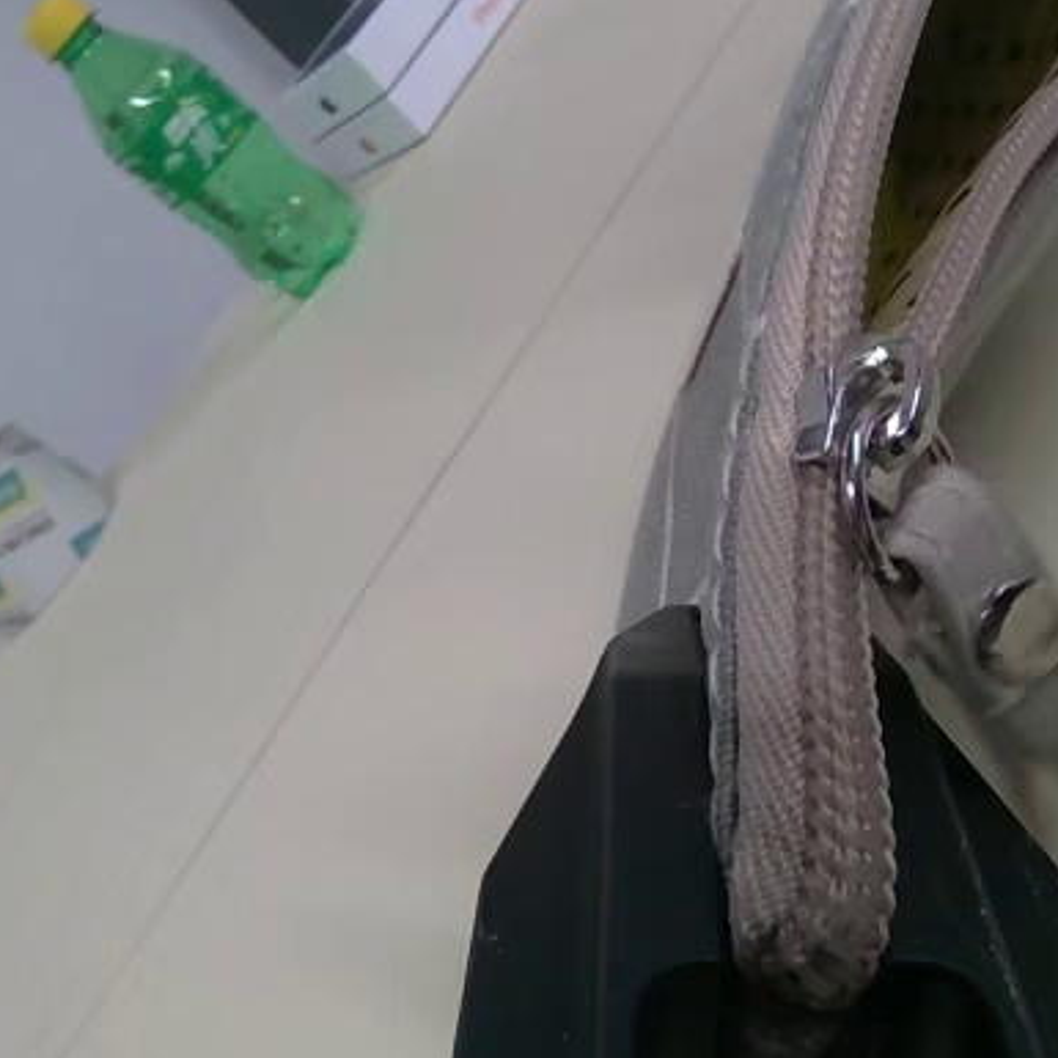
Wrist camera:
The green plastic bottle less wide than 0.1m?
Yes
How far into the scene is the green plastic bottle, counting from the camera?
0.468m
